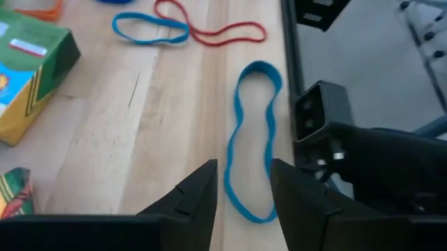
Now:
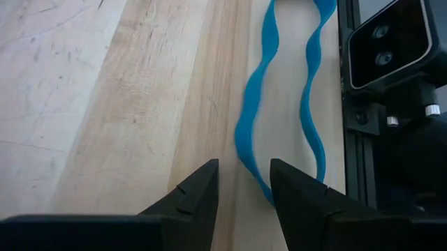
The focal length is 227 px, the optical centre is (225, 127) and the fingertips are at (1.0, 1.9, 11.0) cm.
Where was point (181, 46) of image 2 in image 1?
[181, 125]
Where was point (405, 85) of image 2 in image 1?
[323, 140]
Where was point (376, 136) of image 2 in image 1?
[316, 172]
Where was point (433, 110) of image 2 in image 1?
[337, 156]
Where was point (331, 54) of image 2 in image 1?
[285, 115]
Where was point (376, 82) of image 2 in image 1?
[308, 138]
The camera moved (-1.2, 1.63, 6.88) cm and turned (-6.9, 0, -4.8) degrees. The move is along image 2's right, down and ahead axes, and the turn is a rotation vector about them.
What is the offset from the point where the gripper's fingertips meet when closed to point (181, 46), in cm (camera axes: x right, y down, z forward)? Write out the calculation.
Same point in image 1: (181, 125)
Lens distortion: small
With the camera's turn undone = (181, 125) rotated by (6.9, 0, 4.8) degrees = (182, 94)
Parallax in y = 94 - 46 = 48 px
Pixels from centre = 94 - 127 = -33 px
Depth = (focal length * move down - pixels from centre * move ahead) / parallax = (227 * 1.63 - (-33) * 6.88) / 48 = (370.01 - (-227.04)) / 48 = 597.05 / 48 = 12.4 cm
Right of the camera = (x - centre x) * depth / focal length = (181 - 225) * 12.4 / 227 = -2.4 cm
Down from the camera = (y - centre y) * depth / focal length = (46 - 127) * 12.4 / 227 = -4.4 cm
From the fingertips = (right, down, depth) - fingertips = (-2.4, -4.4, 12.4) - (1.0, 1.9, 11.0) = (-3.4, -6.3, 1.4) cm
Would closing now pinch that exact spot? no
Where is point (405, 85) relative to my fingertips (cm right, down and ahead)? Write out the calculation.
Same point in image 1: (323, 140)
Lens distortion: small
With the camera's turn undone = (323, 140) rotated by (6.9, 0, 4.8) degrees = (323, 121)
Parallax in x = 323 - 405 = -82 px
Pixels from centre = 323 - 225 = 98 px
Depth = (focal length * move right - pixels from centre * move ahead) / parallax = (227 * (-1.2) - 98 * 6.88) / (-82) = (-272.4 - 674.24) / (-82) = -946.64 / (-82) = 11.5 cm
Right of the camera: about 9.3 cm
Down from the camera: about -2.2 cm
From the fingertips = (right, down, depth) - fingertips = (9.3, -2.2, 11.5) - (1.0, 1.9, 11.0) = (8.3, -4.1, 0.5) cm
Would closing now pinch that exact spot? no
